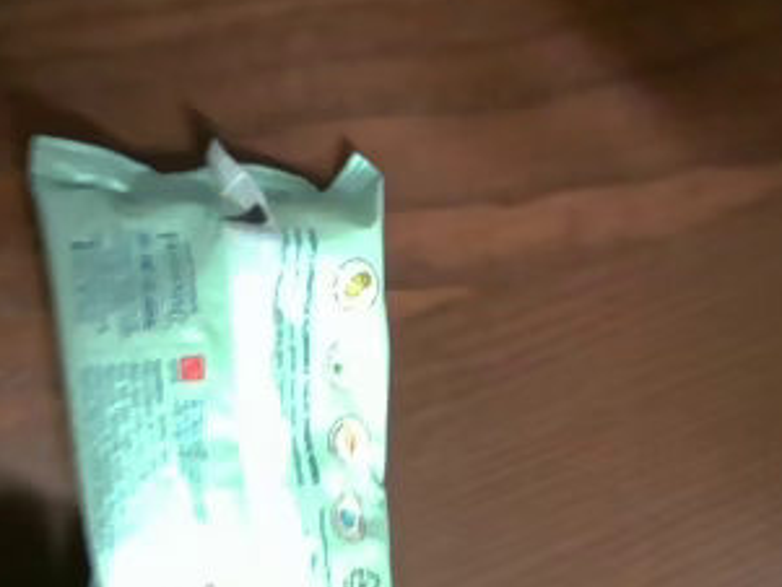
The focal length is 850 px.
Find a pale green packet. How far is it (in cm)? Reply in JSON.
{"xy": [214, 258], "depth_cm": 18.1}
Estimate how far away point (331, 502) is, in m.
0.200
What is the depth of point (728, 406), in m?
0.267
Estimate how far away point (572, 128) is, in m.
0.238
